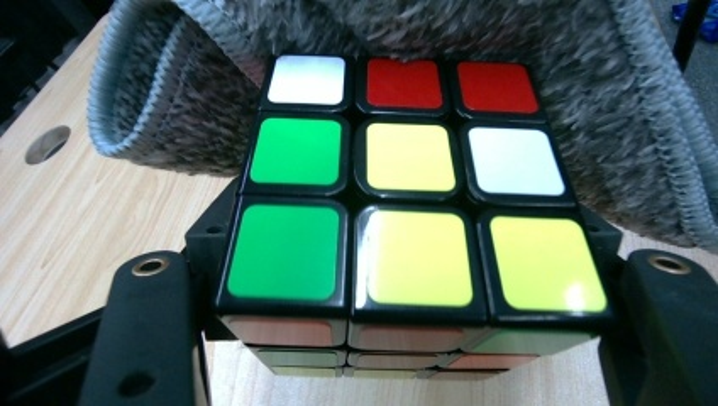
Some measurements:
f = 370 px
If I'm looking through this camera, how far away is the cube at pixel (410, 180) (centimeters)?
approximately 7.2 cm

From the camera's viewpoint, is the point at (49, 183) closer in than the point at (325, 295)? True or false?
false

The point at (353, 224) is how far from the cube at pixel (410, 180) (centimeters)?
approximately 1.4 cm

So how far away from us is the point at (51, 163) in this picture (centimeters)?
approximately 33.9 cm

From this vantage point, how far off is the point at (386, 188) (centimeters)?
approximately 7.1 cm

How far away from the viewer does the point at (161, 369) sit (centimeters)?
approximately 5.0 cm

